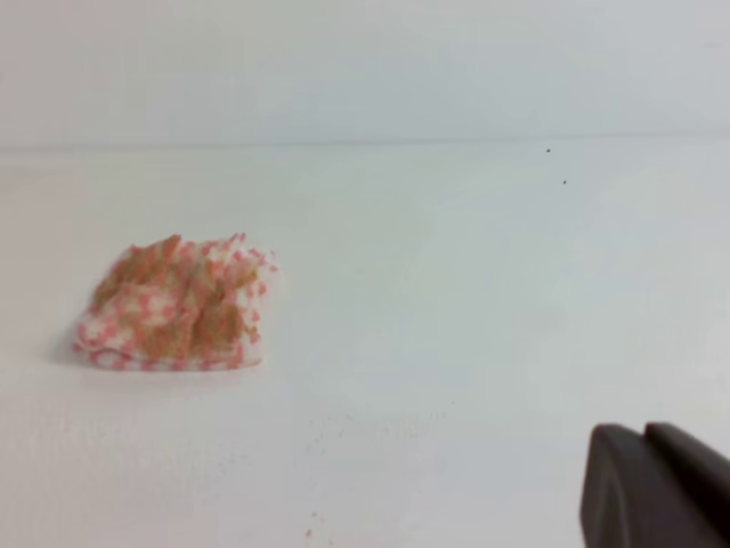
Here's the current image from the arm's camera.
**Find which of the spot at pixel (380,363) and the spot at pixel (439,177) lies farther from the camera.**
spot at pixel (439,177)

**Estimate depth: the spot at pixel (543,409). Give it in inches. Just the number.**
13.8

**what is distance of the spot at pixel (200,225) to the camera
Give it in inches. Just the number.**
18.4

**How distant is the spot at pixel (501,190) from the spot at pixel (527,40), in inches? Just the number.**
4.7

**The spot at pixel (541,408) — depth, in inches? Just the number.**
13.8

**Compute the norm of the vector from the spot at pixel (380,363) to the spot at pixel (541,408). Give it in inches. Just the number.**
3.3

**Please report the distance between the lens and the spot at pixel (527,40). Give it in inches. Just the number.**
21.1

